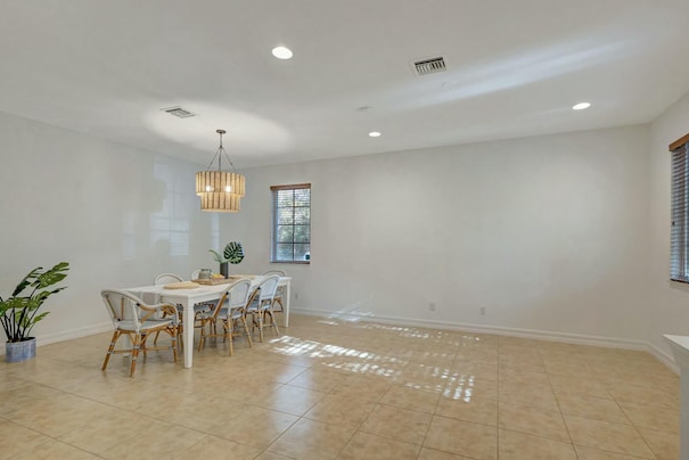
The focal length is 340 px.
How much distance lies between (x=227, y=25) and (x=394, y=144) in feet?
10.4

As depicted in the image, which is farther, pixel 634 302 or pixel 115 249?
pixel 115 249

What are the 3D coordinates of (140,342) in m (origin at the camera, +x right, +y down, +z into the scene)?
(-2.02, 1.11, 3.44)

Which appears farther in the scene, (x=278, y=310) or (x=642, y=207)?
(x=278, y=310)

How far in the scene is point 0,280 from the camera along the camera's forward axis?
12.9 ft

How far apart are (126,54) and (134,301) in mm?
2139

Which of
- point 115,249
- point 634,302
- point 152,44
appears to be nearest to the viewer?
point 152,44

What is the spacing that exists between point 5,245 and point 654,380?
22.7ft

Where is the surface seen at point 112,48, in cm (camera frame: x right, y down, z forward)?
(-172, -135, 261)

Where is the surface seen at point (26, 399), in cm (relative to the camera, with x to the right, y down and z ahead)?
(-255, 136, 281)

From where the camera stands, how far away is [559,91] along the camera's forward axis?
3244mm

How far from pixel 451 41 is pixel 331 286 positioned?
429 centimetres

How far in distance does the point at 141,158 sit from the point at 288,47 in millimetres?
3984

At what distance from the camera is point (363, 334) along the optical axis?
4.84 metres

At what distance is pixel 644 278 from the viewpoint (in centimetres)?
408

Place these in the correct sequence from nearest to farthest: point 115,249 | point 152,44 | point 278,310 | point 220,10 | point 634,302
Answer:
point 220,10 < point 152,44 < point 634,302 < point 115,249 < point 278,310

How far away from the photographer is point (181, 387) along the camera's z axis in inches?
119

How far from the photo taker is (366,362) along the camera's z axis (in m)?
3.68

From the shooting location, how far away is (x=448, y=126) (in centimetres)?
428

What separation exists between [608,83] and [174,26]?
3.59 meters

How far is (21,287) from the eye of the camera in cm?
376

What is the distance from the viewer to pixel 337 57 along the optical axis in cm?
270
